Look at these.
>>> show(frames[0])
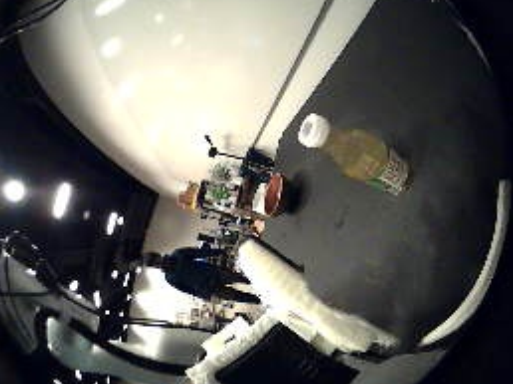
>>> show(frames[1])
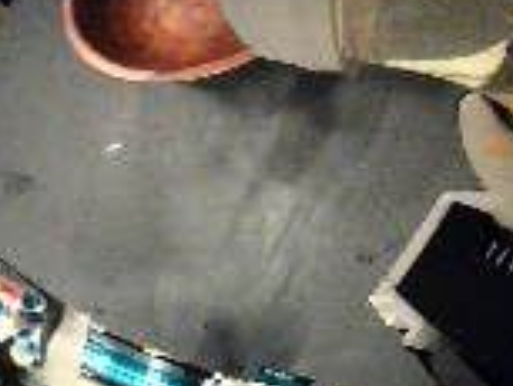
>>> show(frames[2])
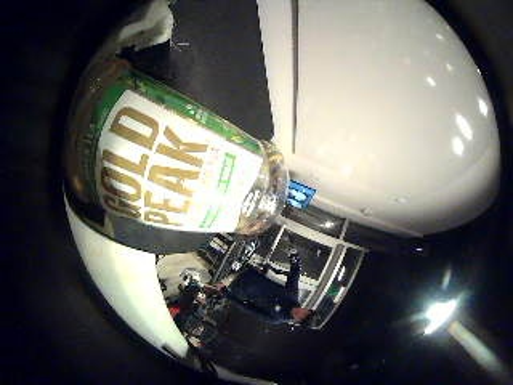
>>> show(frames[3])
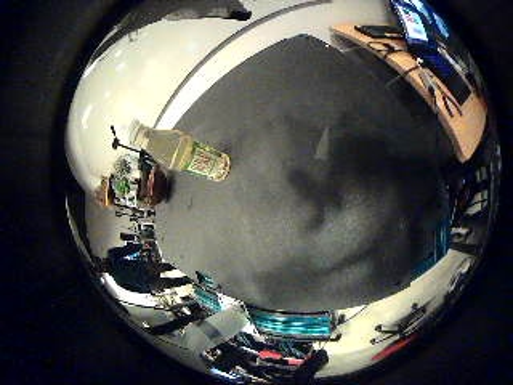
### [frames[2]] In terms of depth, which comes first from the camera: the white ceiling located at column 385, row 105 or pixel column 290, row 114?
The white ceiling located at column 385, row 105, I think.

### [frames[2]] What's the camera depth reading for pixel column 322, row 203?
Somewhere near 1720 mm.

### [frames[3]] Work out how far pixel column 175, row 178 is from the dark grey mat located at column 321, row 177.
approx 577 mm

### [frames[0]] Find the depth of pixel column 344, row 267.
312 mm or so.

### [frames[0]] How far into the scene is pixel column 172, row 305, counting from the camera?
Somewhere near 4596 mm.

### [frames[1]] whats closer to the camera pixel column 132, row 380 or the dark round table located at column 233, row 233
The dark round table located at column 233, row 233 is nearer the lens.

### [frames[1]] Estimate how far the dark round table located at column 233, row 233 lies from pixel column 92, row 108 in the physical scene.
Straight line: 206 mm.

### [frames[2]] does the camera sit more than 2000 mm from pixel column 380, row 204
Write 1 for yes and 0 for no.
0

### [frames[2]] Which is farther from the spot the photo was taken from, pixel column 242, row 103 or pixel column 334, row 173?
Pixel column 334, row 173, I'd say.

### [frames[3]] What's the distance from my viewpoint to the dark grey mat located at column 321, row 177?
The depth is 186 mm.

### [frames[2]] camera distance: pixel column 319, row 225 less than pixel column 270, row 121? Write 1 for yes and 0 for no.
0

